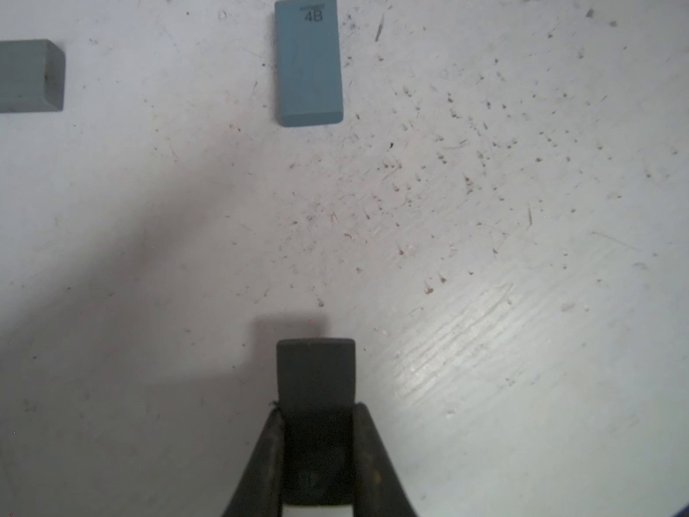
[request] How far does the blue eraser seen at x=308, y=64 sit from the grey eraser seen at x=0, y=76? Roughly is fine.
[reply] It comes to 5 inches.
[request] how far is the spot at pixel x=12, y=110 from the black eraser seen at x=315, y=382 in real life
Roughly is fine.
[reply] 6 inches or so.
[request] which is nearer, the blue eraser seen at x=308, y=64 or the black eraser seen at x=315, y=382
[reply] The black eraser is nearer the lens.
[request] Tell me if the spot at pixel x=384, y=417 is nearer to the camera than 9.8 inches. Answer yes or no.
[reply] Yes.
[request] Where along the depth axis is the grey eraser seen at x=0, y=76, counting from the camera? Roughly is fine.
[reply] I'd estimate 4 inches.
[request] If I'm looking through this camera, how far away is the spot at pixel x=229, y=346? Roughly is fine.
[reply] It's about 4 inches away.
